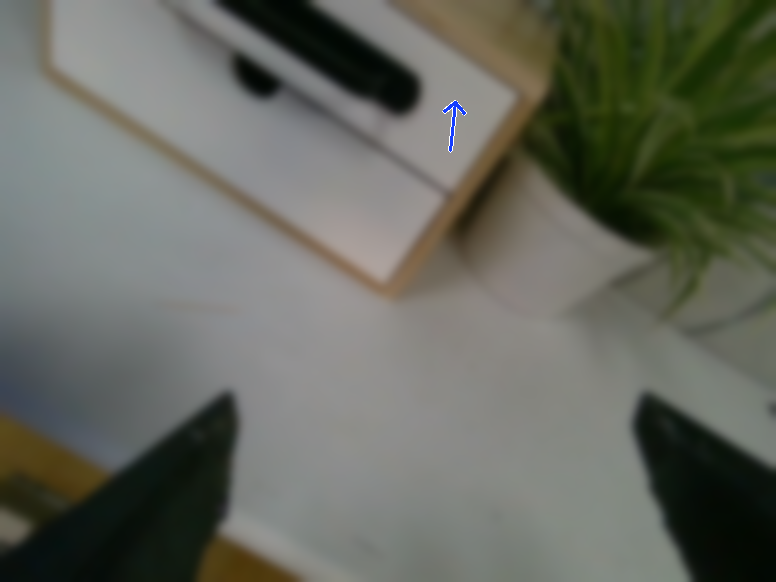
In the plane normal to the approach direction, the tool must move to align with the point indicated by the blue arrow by 0.033 meters right and 0.024 meters up.
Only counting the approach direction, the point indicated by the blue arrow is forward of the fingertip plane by 0.247 meters.
